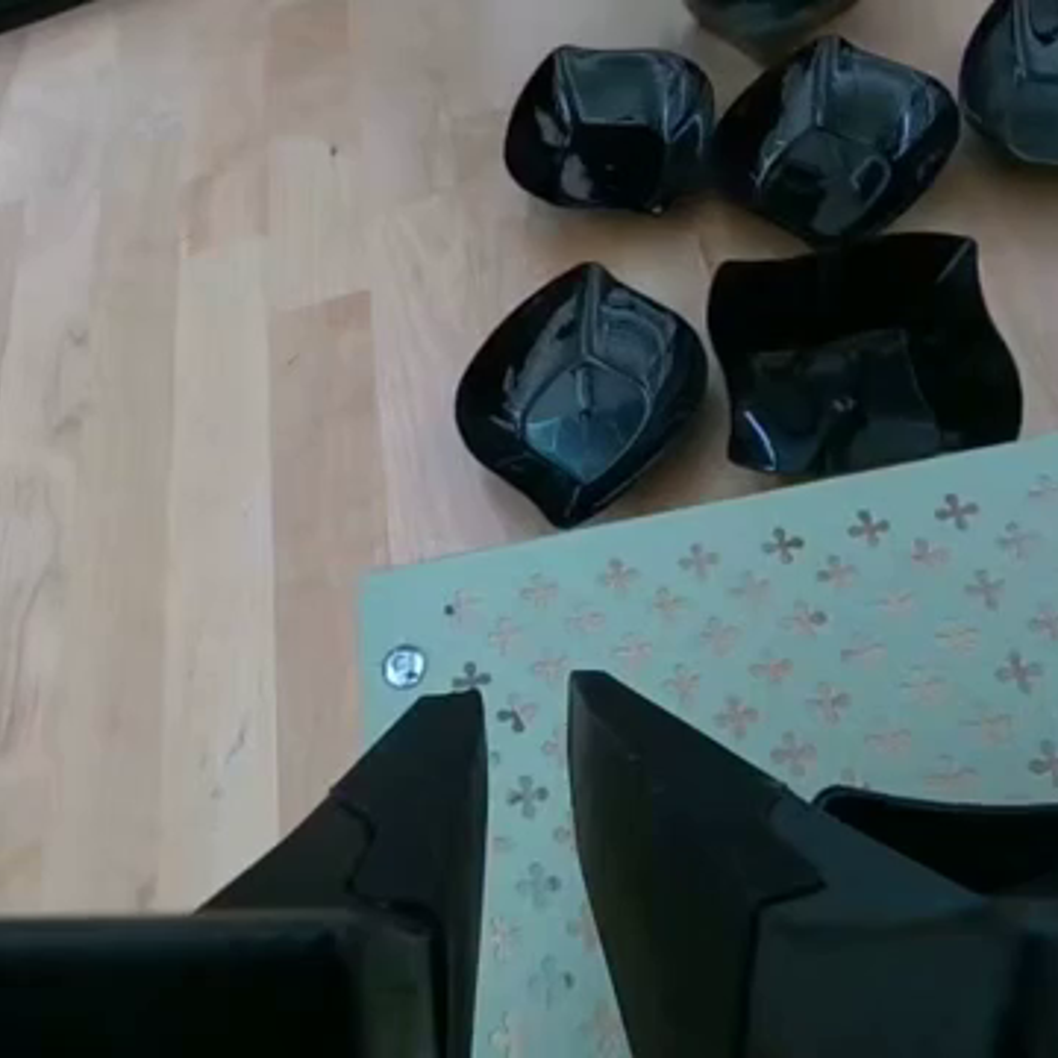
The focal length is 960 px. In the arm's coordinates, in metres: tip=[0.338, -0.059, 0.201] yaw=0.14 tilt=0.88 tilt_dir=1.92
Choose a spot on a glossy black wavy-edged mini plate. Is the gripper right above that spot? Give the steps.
Glossy black wavy-edged mini plate: pixel (583, 380)
Where the gripper would land: (623, 924)
Offset right in the picture ~ 0.006 m, after correcting for the viewing angle (in raw pixels, the point is left of the landing spot)
Offset up in the picture ~ 0.177 m
Picture right, in the arm's axes = (cos(yaw), sin(yaw)) = (cos(0.14), sin(0.14)) = (0.990, 0.140)
Picture up, in the arm's axes = (-sin(yaw), cos(yaw)) = (-0.140, 0.990)
Move = offset right * picture right + offset up * picture up = 0.006 * (0.990, 0.140) + 0.177 * (-0.140, 0.990) = (-0.019, 0.176) m
New position = tip + move = (0.338, -0.059) + (-0.019, 0.176) = (0.319, 0.117) m
Distance to move = sqrt((-0.019)**2 + 0.176**2) = 0.177 m
Lined up (within 0.02 m)? 0.177 >= 0.02, so no
